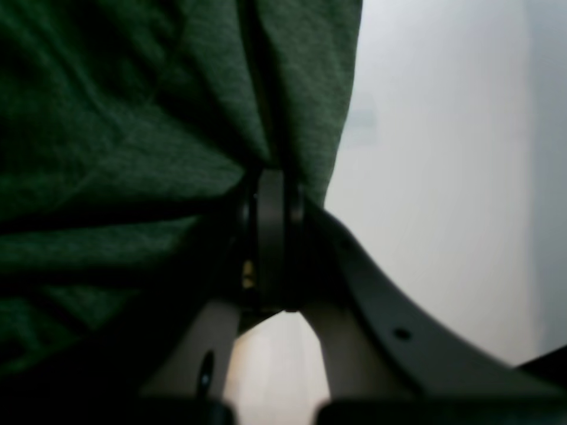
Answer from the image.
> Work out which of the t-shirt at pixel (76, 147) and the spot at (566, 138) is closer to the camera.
The t-shirt at pixel (76, 147)
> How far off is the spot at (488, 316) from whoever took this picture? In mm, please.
Roughly 206 mm
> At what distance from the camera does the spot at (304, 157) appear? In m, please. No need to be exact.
Roughly 0.12 m
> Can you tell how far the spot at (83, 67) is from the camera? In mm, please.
Roughly 105 mm
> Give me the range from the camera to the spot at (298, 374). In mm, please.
Roughly 161 mm
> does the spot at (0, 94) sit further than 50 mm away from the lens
Yes
